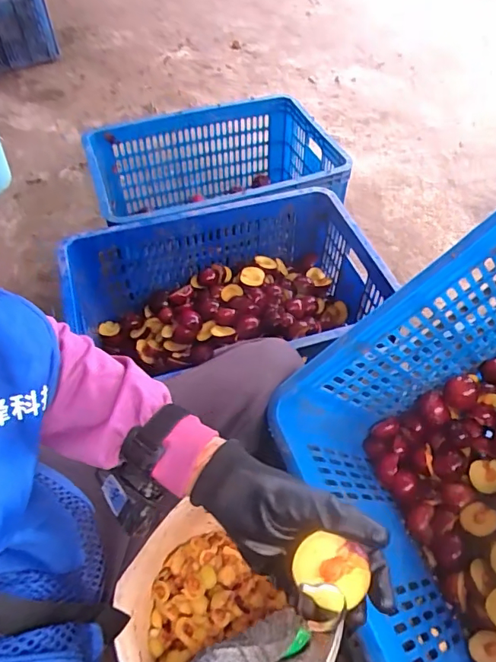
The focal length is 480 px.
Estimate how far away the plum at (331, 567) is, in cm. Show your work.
Endpoints: (332, 533), (332, 612)
Real span: about 5.8 cm
Span in the image = 612 - 533 = 79 px
Distance = focal length * real span / span in the image = 480 * 5.8 / 79 = 35.2 cm
